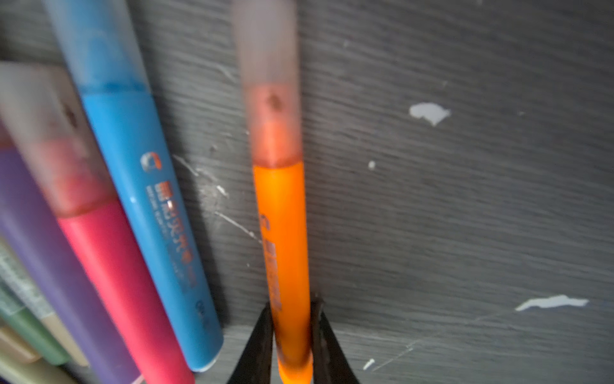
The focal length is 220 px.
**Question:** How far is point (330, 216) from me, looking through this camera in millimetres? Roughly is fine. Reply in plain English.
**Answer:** Depth: 79 millimetres.

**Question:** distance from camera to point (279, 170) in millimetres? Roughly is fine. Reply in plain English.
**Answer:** It's 58 millimetres away.

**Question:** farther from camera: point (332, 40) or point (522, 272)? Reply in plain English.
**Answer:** Point (522, 272), it's more distant.

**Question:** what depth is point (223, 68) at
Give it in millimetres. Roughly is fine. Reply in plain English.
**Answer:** Roughly 61 millimetres.

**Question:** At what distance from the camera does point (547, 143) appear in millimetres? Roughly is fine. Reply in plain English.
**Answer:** It's roughly 72 millimetres from the lens.

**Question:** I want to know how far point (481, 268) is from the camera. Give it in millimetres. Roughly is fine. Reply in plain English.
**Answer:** The depth is 91 millimetres.

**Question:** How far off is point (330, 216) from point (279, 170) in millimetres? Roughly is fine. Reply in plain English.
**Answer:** Close to 31 millimetres.

